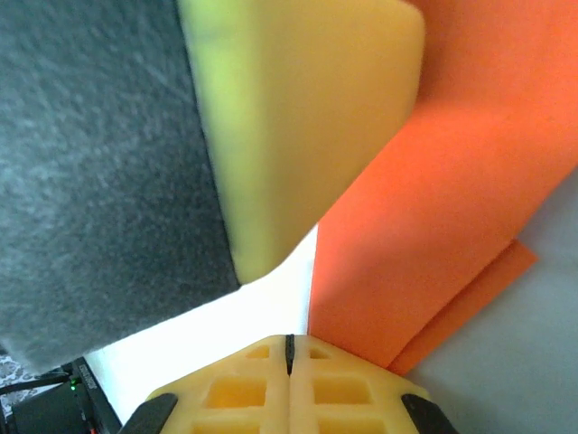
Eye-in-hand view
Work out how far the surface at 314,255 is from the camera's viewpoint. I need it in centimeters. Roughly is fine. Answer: 9 centimeters
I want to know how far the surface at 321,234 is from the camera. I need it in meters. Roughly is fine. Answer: 0.08 meters
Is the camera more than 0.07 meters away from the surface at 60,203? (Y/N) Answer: N
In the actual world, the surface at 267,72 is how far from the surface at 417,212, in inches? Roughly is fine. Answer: 2 inches
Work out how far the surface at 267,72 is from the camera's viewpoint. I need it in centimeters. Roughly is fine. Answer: 3 centimeters
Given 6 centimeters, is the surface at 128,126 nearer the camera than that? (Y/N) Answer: Y
